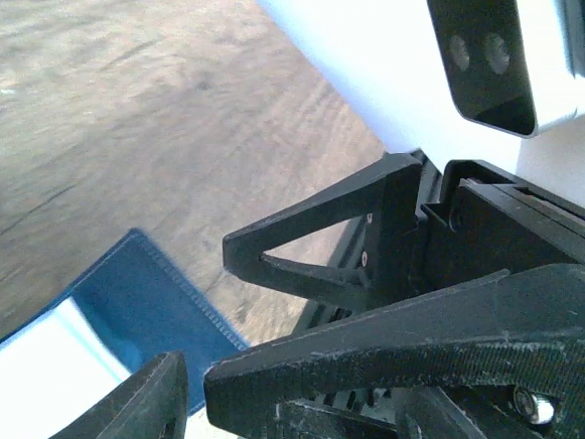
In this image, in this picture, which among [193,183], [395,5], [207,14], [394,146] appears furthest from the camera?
[394,146]

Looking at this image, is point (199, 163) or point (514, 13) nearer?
point (514, 13)

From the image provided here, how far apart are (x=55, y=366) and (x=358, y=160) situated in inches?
14.03

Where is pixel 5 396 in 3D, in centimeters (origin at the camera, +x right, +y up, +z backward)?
(-14.9, -9.2, -19.8)

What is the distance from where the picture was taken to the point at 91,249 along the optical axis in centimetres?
25.0

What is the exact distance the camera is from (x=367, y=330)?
0.254 ft

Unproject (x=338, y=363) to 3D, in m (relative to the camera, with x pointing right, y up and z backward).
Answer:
(0.009, -0.027, -0.074)

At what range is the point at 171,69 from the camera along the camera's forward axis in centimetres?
34.6

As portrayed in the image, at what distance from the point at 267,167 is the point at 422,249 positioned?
0.238m

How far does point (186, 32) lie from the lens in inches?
14.70

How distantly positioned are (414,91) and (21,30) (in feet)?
1.378

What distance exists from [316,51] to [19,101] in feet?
1.164

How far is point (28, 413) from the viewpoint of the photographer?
0.201 meters

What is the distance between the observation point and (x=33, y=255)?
23.0 cm

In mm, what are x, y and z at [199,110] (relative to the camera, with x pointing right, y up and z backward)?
(-81, 96, -347)

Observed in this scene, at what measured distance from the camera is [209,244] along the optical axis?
0.304 meters

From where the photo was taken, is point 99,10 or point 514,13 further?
point 99,10

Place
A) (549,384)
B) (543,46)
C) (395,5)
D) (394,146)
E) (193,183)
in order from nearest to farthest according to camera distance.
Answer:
1. (549,384)
2. (543,46)
3. (193,183)
4. (395,5)
5. (394,146)

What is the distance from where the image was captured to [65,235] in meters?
0.244

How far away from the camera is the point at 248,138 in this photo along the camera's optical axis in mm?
370

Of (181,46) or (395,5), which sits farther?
(395,5)

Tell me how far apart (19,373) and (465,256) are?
0.747ft

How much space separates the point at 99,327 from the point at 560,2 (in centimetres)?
23.4
